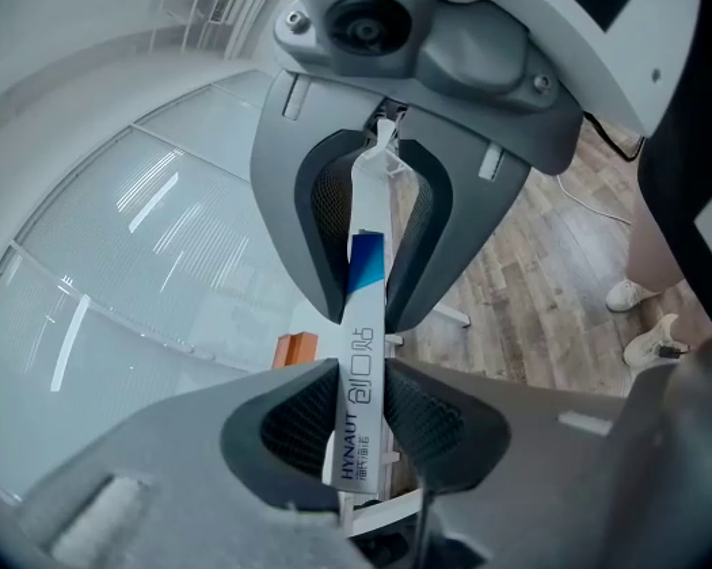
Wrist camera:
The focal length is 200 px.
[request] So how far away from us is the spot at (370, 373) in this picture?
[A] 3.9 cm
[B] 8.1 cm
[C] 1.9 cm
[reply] [B] 8.1 cm
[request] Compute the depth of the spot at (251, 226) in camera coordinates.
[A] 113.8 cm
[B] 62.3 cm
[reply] [A] 113.8 cm
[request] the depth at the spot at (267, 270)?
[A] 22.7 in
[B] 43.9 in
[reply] [B] 43.9 in
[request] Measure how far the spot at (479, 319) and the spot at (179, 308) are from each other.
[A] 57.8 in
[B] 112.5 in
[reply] [A] 57.8 in
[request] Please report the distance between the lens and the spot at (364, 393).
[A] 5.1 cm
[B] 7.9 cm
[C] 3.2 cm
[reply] [B] 7.9 cm
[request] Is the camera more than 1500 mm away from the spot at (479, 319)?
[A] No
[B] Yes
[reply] [A] No
